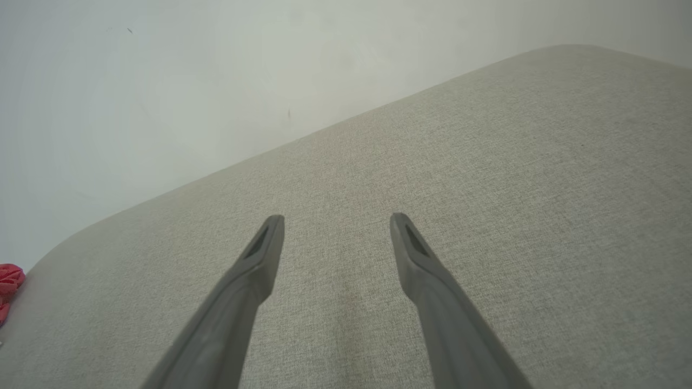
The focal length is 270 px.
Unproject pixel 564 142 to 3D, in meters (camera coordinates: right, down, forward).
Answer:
(0.171, -0.057, 0.205)

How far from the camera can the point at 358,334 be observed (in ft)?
0.517

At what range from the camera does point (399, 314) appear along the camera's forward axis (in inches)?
6.18

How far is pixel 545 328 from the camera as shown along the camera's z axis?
0.129 metres

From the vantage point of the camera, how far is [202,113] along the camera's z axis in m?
0.544

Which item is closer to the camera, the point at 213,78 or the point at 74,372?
the point at 74,372

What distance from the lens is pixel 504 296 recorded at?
14.4 centimetres

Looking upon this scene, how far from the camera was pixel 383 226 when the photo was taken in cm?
20.4

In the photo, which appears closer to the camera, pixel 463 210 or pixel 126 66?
pixel 463 210

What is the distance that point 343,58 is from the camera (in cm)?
49.8

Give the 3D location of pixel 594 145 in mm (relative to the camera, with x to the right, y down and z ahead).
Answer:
(186, -53, 193)

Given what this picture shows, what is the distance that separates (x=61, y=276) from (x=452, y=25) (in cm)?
73.5

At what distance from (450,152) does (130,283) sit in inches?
13.64

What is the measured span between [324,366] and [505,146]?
0.722 feet

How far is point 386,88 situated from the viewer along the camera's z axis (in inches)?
21.04

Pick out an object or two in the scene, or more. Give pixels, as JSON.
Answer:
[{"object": "red garment", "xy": [8, 284]}]

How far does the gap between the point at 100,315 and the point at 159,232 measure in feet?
0.362

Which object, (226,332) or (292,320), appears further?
(292,320)
